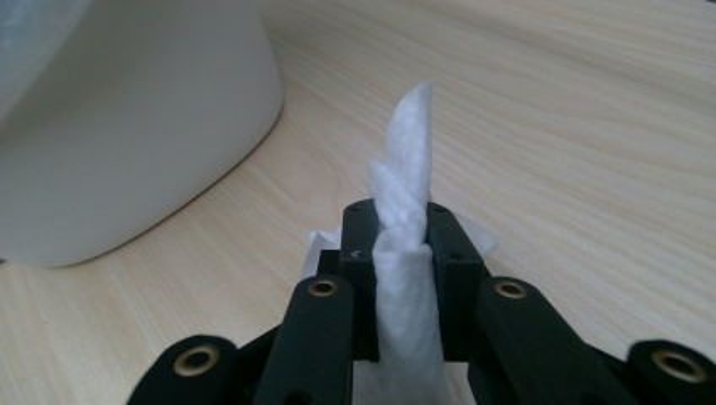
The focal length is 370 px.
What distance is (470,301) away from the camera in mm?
77

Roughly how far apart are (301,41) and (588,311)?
24.1 centimetres

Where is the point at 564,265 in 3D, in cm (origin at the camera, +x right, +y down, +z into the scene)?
(8.4, 2.6, 14.8)

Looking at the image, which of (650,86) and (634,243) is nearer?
(634,243)

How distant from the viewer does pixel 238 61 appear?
17.6 cm

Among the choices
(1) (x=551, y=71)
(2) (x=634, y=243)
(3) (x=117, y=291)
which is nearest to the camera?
(2) (x=634, y=243)

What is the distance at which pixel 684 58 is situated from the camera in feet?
0.657

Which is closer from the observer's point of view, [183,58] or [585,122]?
[183,58]

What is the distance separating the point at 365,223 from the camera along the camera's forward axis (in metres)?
0.094

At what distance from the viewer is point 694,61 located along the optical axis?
0.651 feet

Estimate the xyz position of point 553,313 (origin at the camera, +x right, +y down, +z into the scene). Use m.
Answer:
(0.034, 0.019, 0.064)

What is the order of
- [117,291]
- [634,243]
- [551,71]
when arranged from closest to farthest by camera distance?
[634,243], [117,291], [551,71]

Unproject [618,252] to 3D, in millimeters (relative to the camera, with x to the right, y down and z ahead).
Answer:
(106, 20, 148)

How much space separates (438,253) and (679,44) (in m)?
0.231

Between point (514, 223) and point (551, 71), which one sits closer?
point (514, 223)

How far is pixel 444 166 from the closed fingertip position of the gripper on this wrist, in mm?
85

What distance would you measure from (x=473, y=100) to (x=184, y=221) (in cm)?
17.1

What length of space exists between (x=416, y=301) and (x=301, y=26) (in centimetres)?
26.0

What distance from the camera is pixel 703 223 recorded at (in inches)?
5.88

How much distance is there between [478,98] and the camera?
0.207 m

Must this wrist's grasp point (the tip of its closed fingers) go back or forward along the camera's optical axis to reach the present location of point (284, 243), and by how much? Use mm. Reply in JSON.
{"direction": "forward", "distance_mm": 62}

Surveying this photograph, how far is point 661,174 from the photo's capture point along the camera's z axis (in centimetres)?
16.4

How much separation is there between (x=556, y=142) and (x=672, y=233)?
0.062 meters

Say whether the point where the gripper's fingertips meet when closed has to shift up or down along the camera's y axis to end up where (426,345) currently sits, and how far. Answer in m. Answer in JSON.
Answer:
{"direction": "down", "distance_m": 0.023}

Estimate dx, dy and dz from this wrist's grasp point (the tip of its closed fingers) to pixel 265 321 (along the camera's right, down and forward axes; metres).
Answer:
(-0.047, 0.044, 0.042)

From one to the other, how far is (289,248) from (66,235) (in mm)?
100

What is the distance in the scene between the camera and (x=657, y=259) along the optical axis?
5.68 inches
